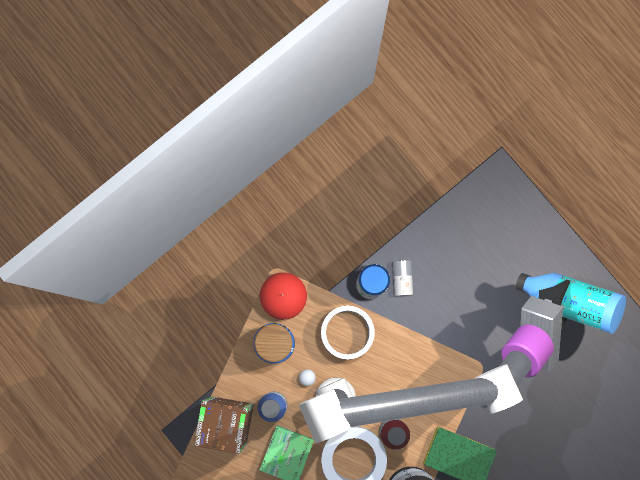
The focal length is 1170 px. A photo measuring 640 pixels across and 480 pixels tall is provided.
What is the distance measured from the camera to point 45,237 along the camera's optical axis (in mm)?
1862

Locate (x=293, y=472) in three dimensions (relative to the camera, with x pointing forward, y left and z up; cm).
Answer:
(203.4, 4.6, -40.4)

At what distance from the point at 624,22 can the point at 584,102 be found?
21.7 cm

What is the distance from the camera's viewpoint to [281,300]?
6.616 ft

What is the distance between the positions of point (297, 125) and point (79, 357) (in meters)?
0.741

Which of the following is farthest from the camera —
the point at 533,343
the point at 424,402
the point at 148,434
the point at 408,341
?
the point at 148,434

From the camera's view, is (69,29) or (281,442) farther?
(69,29)

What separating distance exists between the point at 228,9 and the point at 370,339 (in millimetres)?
1073

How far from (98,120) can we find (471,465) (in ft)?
4.123

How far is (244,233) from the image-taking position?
2721mm

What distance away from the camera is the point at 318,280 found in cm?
271.0

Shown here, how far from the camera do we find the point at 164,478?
2.666 m

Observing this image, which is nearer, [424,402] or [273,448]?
[424,402]

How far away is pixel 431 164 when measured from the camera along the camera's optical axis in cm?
273.7

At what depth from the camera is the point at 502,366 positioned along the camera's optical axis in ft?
5.767

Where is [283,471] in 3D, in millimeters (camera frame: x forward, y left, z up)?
(2034, 63, -403)

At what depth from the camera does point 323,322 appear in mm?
2041
